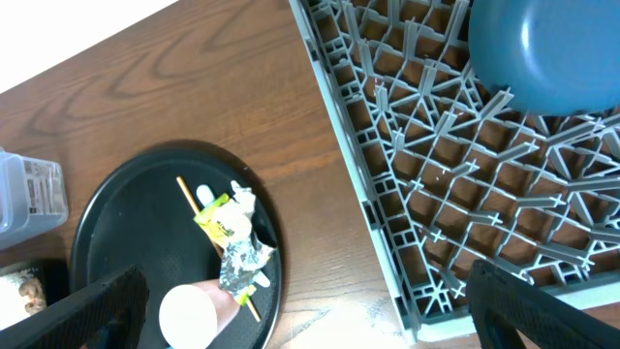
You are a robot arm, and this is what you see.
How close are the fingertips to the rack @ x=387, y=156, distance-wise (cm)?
31.9 cm

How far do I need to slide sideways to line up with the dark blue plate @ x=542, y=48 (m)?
right by 0.205 m

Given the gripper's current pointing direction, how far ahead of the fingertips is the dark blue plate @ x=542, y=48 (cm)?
22.2 cm

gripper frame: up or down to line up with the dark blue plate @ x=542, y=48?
up

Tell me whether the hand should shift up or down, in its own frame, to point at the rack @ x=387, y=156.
down

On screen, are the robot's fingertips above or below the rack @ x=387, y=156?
below

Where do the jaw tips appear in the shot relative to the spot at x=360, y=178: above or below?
below

